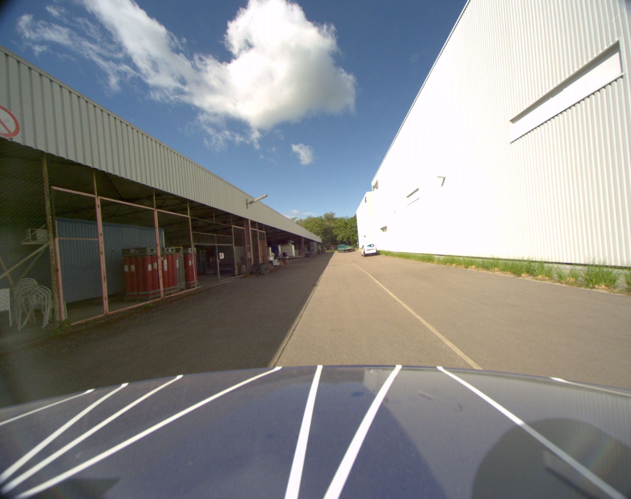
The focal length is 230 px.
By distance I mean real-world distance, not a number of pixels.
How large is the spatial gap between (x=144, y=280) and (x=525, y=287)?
12.1 meters

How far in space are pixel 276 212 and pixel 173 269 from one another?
597 inches

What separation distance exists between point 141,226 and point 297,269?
14.1 metres

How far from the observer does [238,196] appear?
14794 millimetres

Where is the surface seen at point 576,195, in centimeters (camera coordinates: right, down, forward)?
(897, -186, 785)

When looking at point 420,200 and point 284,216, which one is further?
point 284,216

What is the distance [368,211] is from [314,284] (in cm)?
5121

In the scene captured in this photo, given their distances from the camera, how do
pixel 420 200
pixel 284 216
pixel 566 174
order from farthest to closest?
pixel 284 216
pixel 420 200
pixel 566 174

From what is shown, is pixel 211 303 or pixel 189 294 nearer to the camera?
pixel 211 303

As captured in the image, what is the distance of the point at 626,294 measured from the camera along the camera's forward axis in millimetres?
4845

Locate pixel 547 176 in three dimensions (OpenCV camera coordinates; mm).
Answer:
(9008, -2841, 8888)

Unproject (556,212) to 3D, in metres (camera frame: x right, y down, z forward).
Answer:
(9.08, -1.38, 8.60)

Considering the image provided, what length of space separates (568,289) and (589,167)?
15.0 ft

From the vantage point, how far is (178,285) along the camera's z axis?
376 inches

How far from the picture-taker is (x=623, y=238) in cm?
665

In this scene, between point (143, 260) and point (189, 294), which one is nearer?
point (143, 260)

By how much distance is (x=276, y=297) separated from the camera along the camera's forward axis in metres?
8.50

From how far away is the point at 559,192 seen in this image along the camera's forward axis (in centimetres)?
842

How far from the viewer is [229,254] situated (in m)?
17.7

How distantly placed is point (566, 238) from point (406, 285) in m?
5.88

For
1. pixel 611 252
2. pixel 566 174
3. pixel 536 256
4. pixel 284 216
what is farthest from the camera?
pixel 284 216

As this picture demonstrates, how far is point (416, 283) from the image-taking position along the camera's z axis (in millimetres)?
9295

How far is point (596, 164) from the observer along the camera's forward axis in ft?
23.4
